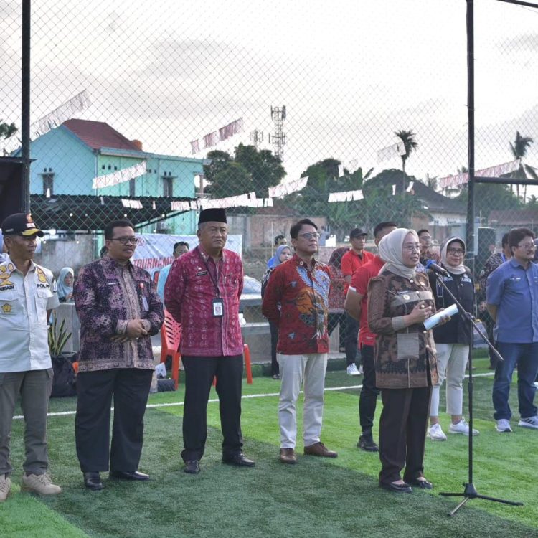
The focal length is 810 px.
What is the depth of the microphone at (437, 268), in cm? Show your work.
Edges: (423, 261), (447, 273)
Real span across the view: about 17.6 cm
Span in the image = sqrt((447 - 423)^2 + (273 - 261)^2) = 27 px
Distance from the camera = focal length * real span / span in the image = 810 * 17.6 / 27 = 528.0 cm
